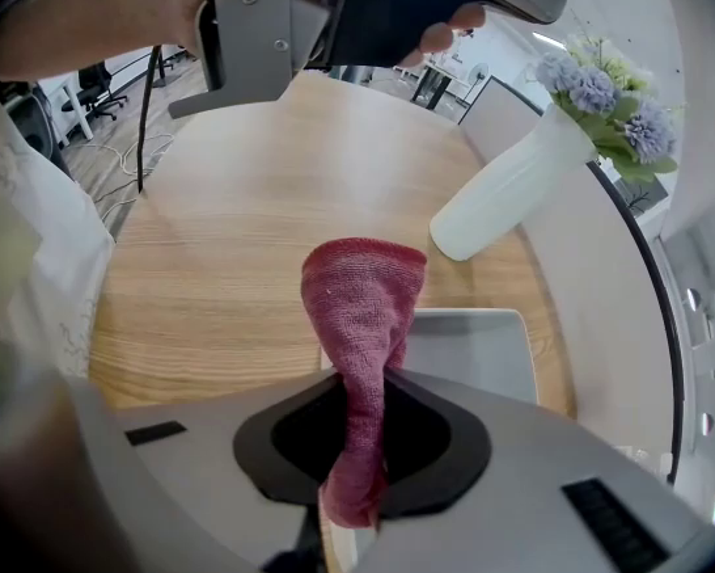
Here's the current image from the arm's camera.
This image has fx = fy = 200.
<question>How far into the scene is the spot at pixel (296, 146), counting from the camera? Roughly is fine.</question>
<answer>Along the camera's viewing axis, the spot at pixel (296, 146) is 11 in out.</answer>
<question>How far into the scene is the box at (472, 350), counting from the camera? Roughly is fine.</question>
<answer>Along the camera's viewing axis, the box at (472, 350) is 6 in out.</answer>
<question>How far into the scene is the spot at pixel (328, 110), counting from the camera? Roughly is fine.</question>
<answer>Along the camera's viewing axis, the spot at pixel (328, 110) is 14 in out.</answer>
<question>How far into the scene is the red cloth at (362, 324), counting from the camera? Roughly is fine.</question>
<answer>Along the camera's viewing axis, the red cloth at (362, 324) is 4 in out.</answer>
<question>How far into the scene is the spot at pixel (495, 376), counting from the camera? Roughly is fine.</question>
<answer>Along the camera's viewing axis, the spot at pixel (495, 376) is 6 in out.</answer>
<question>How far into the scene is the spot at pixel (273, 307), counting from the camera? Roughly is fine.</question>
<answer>Along the camera's viewing axis, the spot at pixel (273, 307) is 7 in out.</answer>
